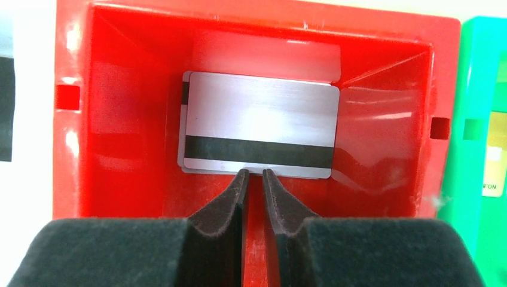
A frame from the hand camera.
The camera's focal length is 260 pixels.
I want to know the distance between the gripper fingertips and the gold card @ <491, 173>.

0.153m from the fingertips.

